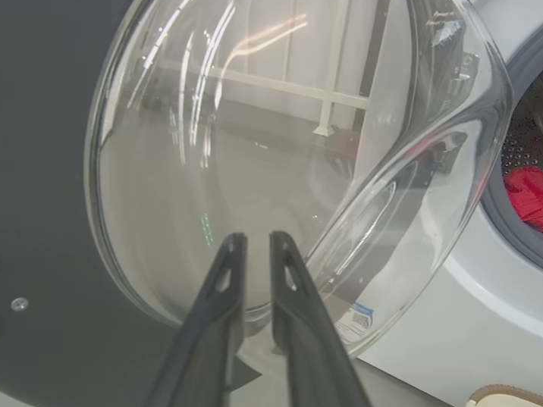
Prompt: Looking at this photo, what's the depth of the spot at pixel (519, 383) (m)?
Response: About 0.531 metres from the camera.

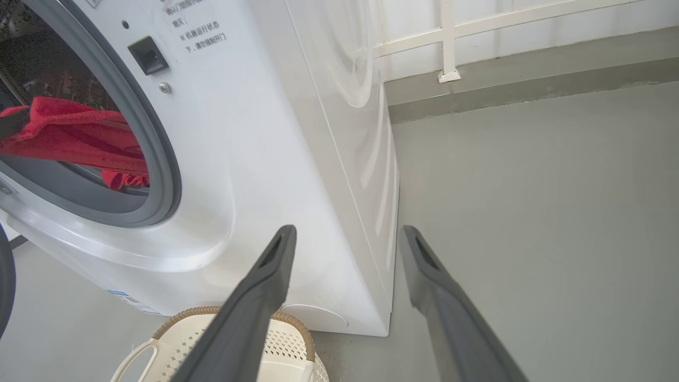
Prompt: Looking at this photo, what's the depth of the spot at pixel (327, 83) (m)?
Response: About 0.231 metres from the camera.

